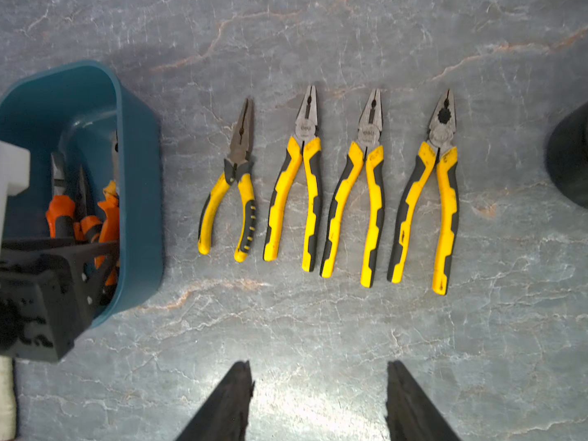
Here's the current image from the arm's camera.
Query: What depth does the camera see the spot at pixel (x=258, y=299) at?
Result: about 28.8cm
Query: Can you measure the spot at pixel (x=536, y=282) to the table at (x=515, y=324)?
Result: about 3.9cm
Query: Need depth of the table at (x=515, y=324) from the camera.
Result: about 22.6cm
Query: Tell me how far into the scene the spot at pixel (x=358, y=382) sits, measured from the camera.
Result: about 25.4cm
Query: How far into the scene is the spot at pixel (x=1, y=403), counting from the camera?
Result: about 34.7cm
